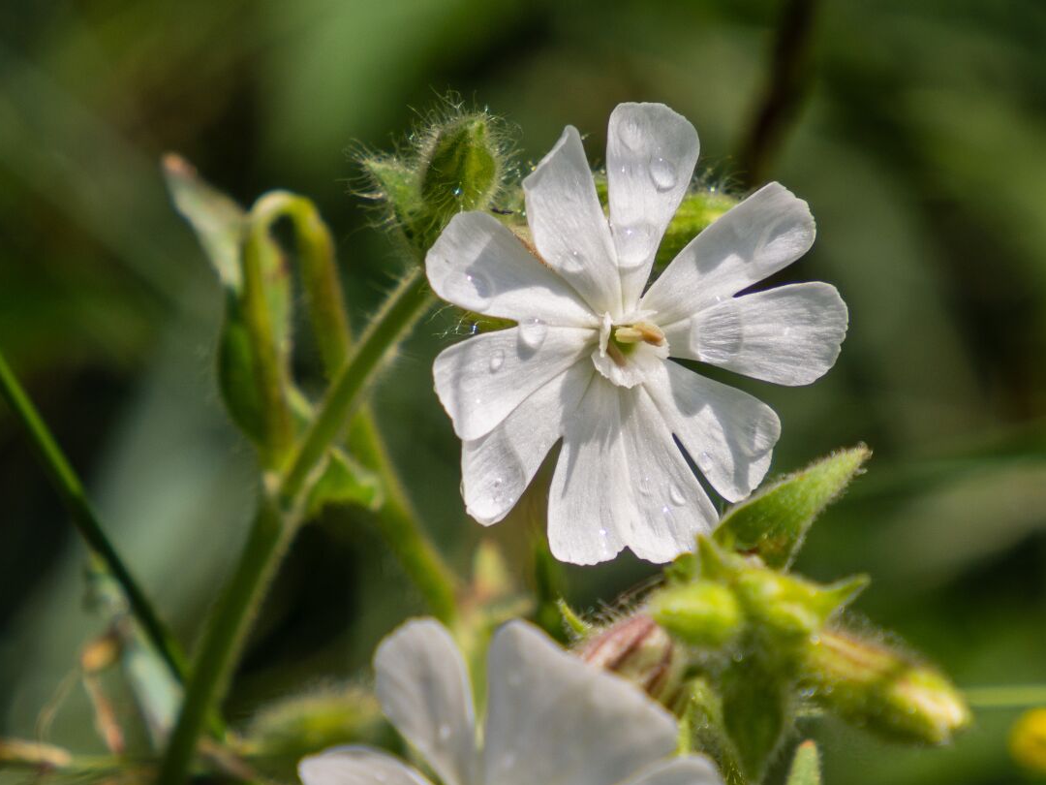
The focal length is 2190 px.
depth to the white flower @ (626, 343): 15.1 cm
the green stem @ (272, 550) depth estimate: 15.4 cm
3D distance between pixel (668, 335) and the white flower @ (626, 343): 0.3 cm
